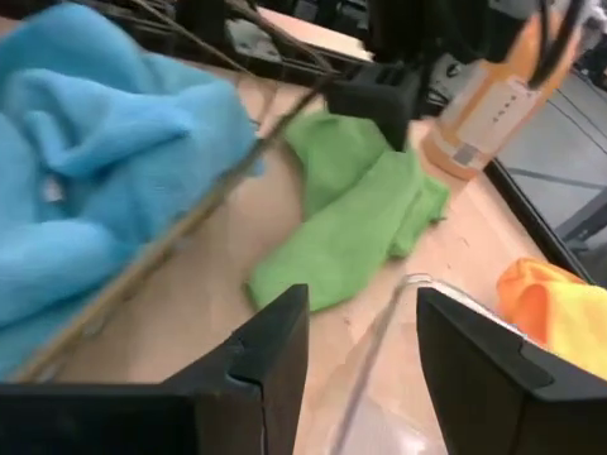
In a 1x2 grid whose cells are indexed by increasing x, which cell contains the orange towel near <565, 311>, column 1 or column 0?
column 1
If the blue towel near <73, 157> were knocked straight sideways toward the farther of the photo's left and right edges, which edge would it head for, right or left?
right
